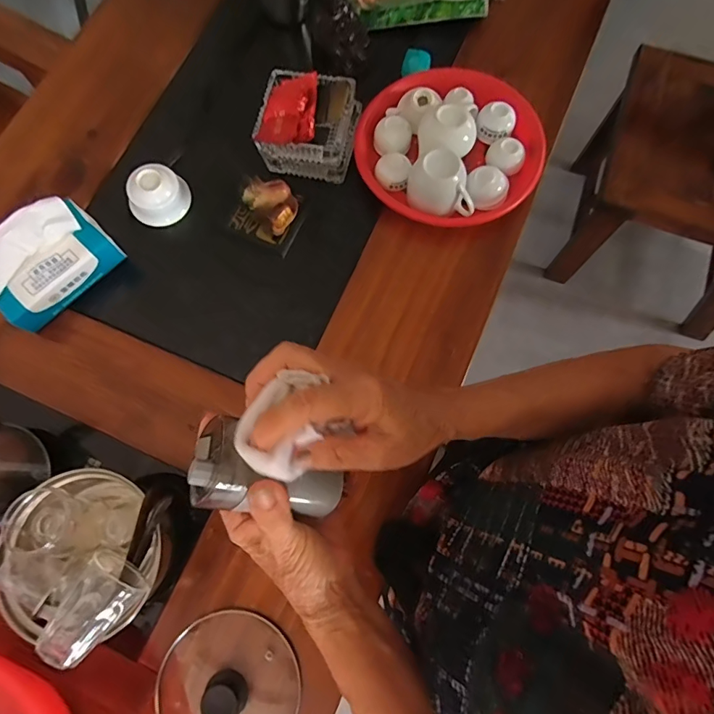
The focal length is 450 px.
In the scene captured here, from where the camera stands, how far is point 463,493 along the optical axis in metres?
0.409

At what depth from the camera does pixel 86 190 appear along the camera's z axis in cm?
66.0

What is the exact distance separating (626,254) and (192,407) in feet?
4.401

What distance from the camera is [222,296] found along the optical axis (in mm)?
607

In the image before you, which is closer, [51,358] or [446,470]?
[446,470]

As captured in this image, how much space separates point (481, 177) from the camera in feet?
1.975

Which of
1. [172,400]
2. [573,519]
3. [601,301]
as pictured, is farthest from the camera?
[601,301]

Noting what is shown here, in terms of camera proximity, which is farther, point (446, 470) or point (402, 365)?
point (402, 365)

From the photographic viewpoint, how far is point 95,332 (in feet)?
1.968

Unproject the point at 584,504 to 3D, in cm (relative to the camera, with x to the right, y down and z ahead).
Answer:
(13.1, 8.5, 25.9)

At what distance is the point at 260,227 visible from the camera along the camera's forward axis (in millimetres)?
625

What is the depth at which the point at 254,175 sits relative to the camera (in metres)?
0.650

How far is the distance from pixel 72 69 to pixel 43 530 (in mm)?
675

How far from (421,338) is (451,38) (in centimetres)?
50.5

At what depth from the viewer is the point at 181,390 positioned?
0.566 metres

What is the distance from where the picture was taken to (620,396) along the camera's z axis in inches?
12.54

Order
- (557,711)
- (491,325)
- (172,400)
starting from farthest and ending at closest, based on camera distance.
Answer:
(491,325), (172,400), (557,711)

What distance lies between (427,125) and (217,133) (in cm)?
30.0

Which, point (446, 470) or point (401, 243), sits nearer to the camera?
point (446, 470)

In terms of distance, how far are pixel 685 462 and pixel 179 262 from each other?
0.609m

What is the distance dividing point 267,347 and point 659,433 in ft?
1.448

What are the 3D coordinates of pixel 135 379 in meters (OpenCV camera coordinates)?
(-0.282, 0.029, 0.573)

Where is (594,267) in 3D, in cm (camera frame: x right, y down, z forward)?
(70.1, -26.6, 134.4)
